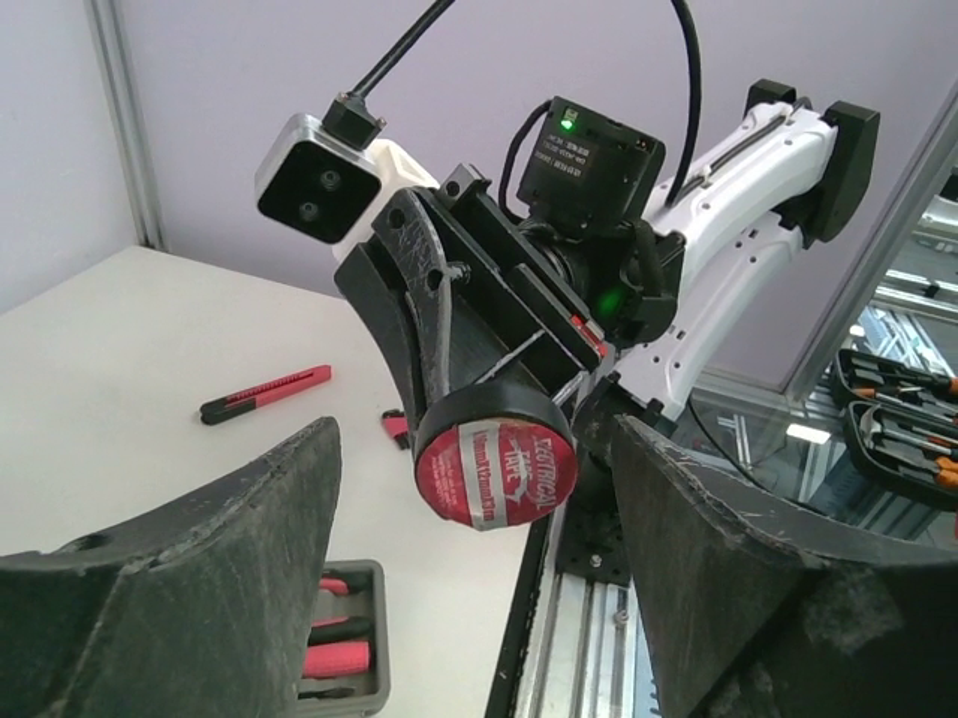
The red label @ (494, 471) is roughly 0.042 m across.
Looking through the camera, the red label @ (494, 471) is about 0.150 m away.
